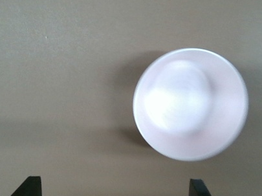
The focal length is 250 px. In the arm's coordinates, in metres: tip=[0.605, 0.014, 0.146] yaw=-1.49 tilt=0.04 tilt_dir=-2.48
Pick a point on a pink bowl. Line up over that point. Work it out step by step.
Pink bowl: at (191, 105)
Where the gripper would land: (120, 134)
Offset right in the picture ≈ 0.087 m
Offset up in the picture ≈ 0.036 m
Picture right, in the arm's axes = (cos(yaw), sin(yaw)) = (cos(-1.49), sin(-1.49)) = (0.081, -0.997)
Picture up, in the arm's axes = (-sin(yaw), cos(yaw)) = (0.997, 0.081)
Move = offset right × picture right + offset up × picture up = 0.087 × (0.081, -0.997) + 0.036 × (0.997, 0.081) = (0.043, -0.084) m
Target = tip + move = (0.605, 0.014) + (0.043, -0.084) = (0.648, -0.070) m
Length of the move = √(0.043² + (-0.084)²) = 0.094 m
Lined up before moving (within 0.02 m)? 0.094 ≥ 0.02, so no
